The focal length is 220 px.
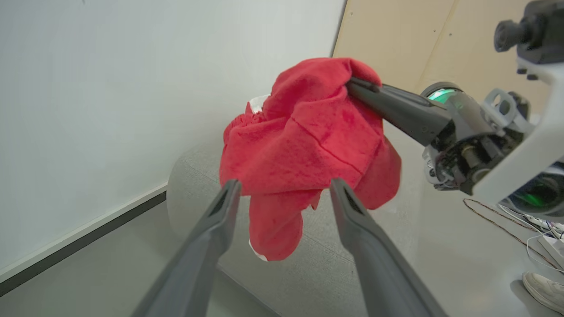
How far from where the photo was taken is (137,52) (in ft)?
1.81

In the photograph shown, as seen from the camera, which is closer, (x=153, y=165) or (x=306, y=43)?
(x=153, y=165)

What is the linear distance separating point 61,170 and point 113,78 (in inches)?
9.82

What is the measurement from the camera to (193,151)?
0.53m

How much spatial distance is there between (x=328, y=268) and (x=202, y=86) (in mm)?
690

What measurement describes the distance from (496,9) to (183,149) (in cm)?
165.2

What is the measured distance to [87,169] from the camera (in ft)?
1.81

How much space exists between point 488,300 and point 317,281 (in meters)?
0.77

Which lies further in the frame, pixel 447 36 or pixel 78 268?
pixel 447 36

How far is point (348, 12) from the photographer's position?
1473 millimetres

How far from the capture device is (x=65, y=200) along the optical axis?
0.53 metres

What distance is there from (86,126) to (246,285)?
0.53 meters

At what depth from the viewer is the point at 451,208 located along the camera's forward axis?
1.11 metres

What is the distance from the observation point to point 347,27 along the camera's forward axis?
59.58 inches

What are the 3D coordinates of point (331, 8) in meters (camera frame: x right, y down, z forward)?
(0.298, -0.908, 1.366)

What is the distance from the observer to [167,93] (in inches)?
26.30

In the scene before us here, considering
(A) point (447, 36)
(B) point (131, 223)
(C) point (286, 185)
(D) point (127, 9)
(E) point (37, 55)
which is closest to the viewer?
(C) point (286, 185)

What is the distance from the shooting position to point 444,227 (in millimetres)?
985

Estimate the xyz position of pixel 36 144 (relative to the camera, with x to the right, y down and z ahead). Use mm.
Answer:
(-518, -31, 441)

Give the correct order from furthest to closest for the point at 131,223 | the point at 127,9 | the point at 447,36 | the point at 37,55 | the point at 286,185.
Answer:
the point at 447,36 > the point at 131,223 > the point at 127,9 > the point at 37,55 > the point at 286,185

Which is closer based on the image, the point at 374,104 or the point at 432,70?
the point at 374,104

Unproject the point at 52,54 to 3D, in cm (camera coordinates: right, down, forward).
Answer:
(-45.0, -20.5, 41.5)

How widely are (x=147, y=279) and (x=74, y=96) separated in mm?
482
